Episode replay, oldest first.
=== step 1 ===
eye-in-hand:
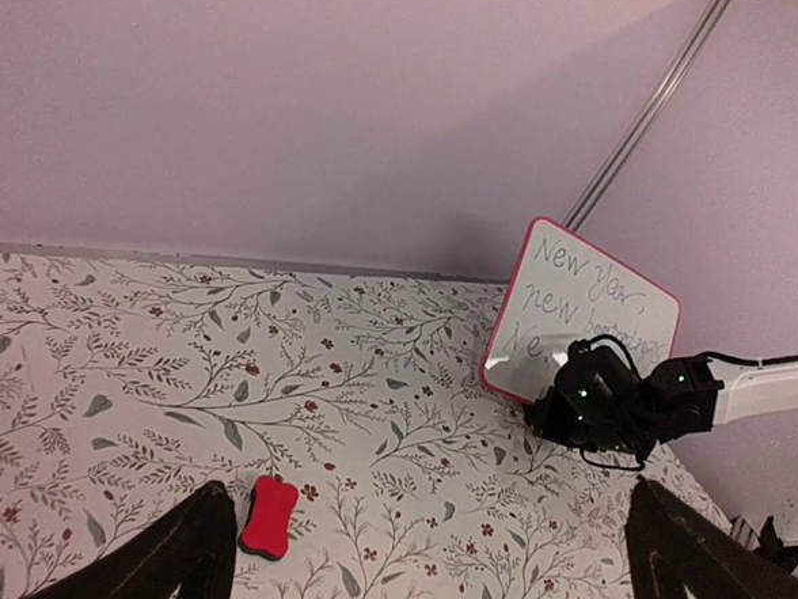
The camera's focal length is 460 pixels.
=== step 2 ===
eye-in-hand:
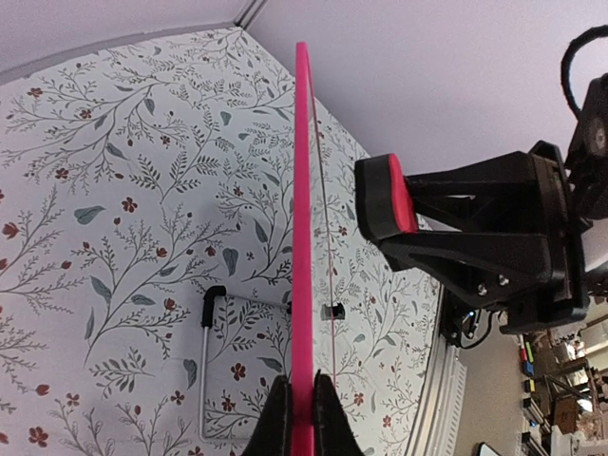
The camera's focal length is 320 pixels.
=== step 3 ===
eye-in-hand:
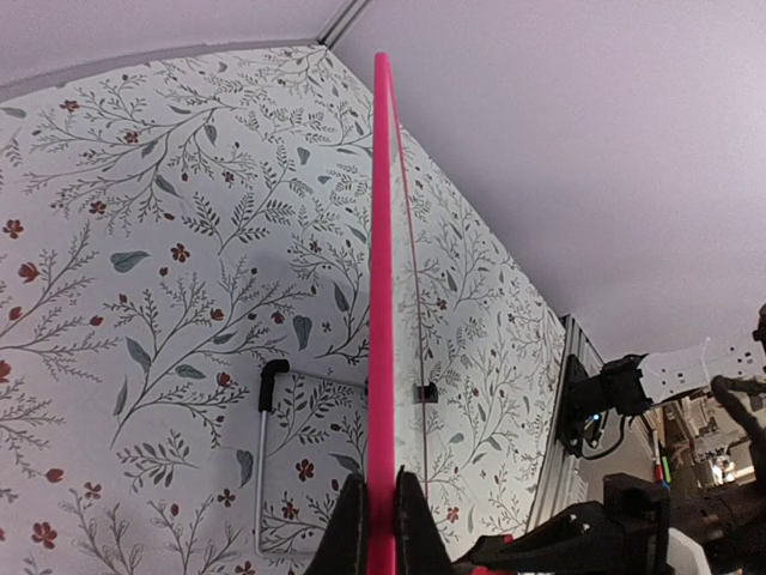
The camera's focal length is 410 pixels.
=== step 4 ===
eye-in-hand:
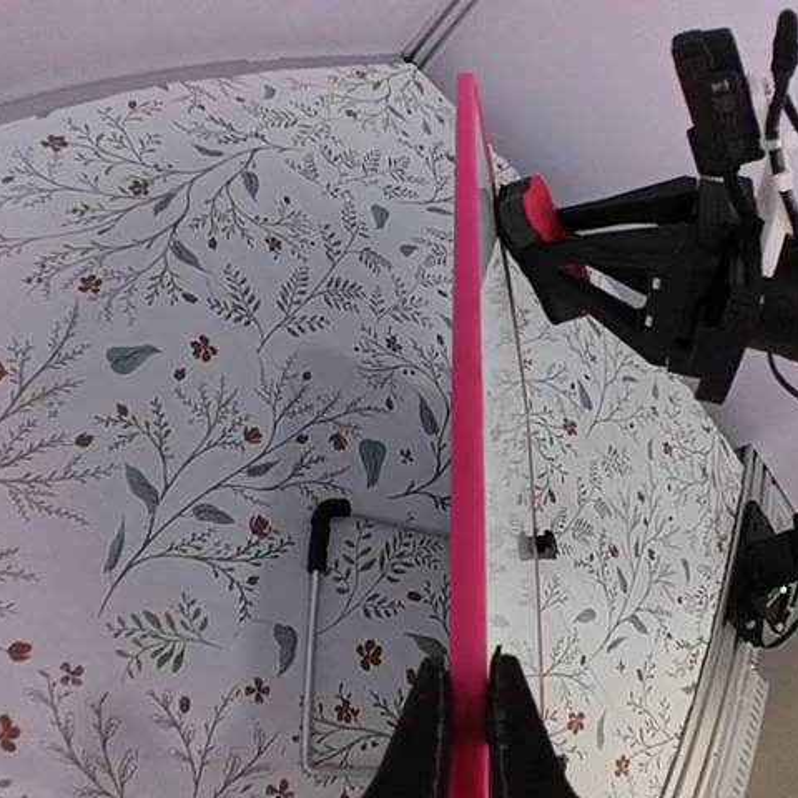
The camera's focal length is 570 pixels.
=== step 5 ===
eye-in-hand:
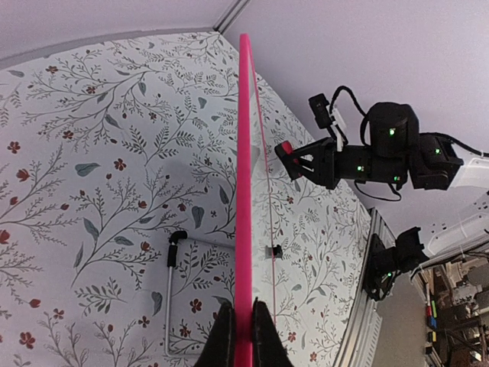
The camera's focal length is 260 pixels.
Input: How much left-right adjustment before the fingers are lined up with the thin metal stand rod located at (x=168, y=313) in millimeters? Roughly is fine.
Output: left 84
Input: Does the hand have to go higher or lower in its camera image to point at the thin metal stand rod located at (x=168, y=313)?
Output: down
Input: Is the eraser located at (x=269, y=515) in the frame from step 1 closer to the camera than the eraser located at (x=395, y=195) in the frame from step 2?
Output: no
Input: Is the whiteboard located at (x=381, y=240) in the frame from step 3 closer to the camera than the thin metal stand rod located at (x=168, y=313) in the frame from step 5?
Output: yes
